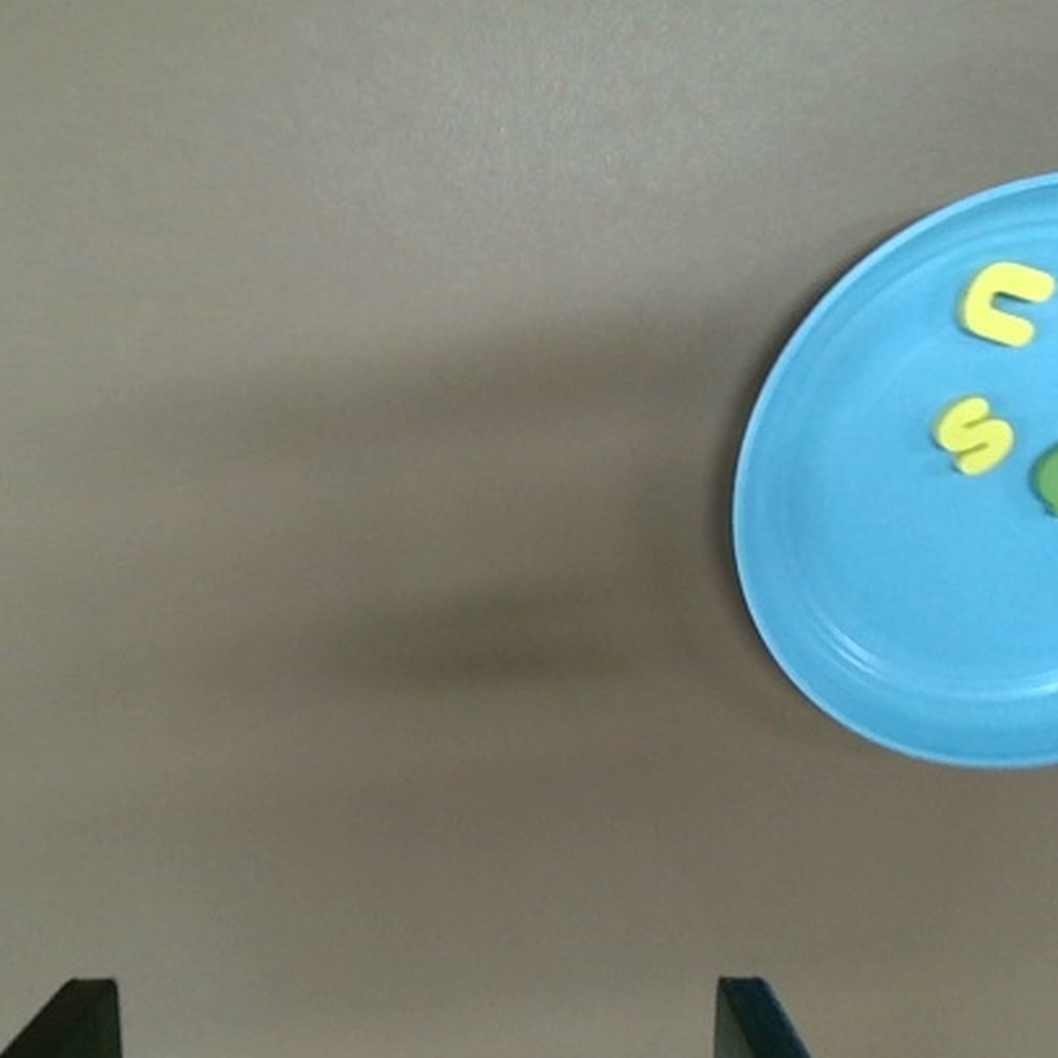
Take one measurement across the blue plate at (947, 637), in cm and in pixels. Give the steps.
True size ≈ 19.3 cm
Opposite edges: (1020, 181), (1020, 764)
Size in pixels = 764 - 181 = 583 px
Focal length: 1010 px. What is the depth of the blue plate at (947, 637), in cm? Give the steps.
Depth = focal length · true size / size in pixels = 1010 · 19.3 / 583 = 33.4 cm
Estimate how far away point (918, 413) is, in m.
0.330
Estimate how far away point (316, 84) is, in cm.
30.9
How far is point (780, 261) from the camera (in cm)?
32.0
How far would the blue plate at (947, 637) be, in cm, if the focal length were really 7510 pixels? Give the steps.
Depth = focal length · true size / size in pixels = 7510 · 19.3 / 583 = 248.6 cm
